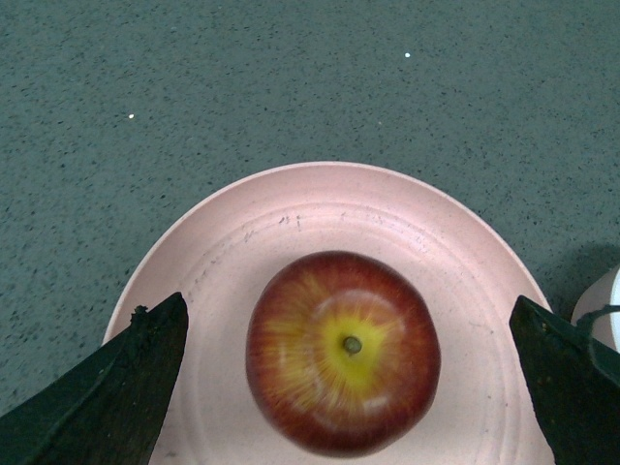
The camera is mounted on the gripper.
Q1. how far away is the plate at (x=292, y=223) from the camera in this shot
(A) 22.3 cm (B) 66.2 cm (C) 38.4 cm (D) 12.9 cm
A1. A

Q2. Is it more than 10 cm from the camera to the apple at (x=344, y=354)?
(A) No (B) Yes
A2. B

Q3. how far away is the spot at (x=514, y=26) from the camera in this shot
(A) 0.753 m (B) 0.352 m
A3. B

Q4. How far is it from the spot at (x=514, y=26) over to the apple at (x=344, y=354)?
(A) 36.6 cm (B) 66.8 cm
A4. A

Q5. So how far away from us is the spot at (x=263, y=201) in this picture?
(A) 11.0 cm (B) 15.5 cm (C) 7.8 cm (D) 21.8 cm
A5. D

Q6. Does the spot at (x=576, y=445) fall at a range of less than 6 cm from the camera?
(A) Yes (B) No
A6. B

